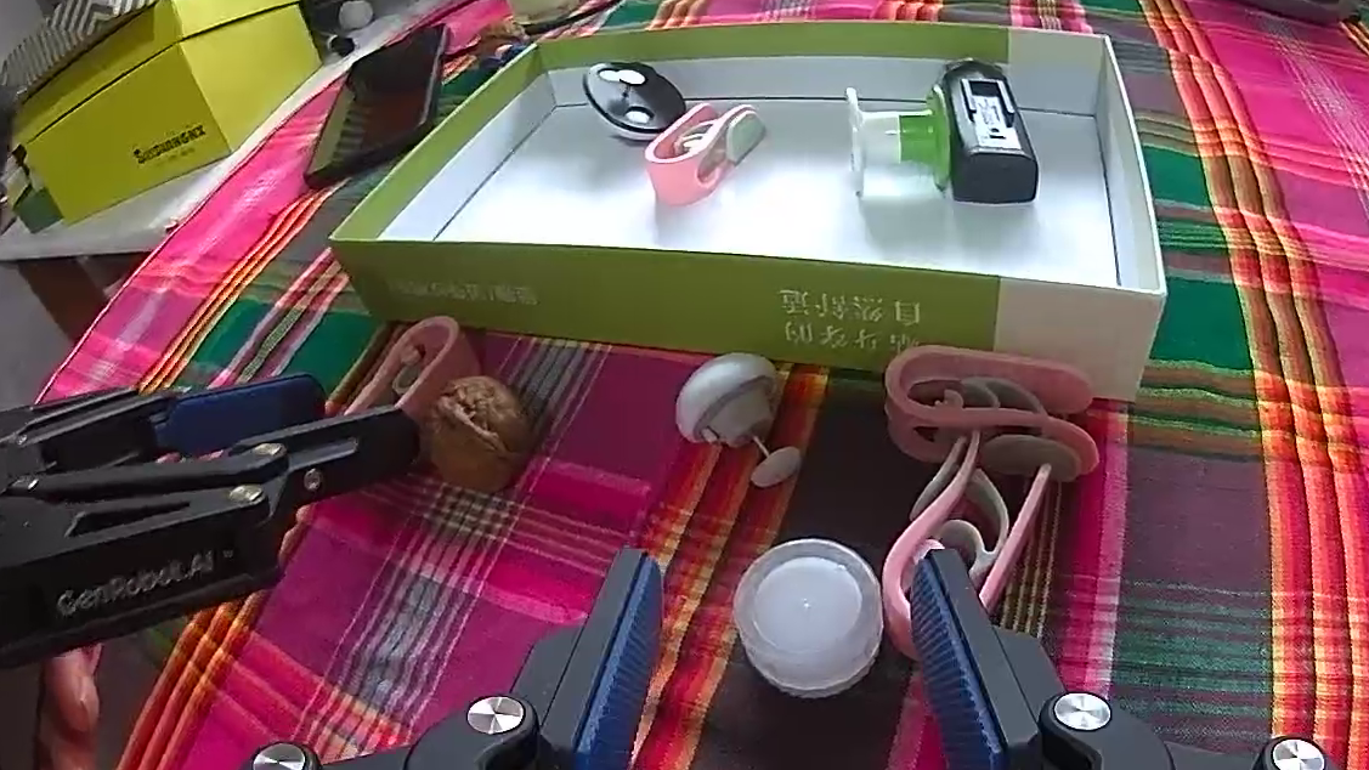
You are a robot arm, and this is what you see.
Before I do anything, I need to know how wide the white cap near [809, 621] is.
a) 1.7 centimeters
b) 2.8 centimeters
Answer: b)
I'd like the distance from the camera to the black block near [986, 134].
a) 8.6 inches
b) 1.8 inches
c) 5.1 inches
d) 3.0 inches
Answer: a)
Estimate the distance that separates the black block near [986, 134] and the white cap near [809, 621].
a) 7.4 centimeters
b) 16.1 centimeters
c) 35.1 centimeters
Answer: b)
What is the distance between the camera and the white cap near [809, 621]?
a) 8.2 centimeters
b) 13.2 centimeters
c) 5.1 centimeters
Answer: b)
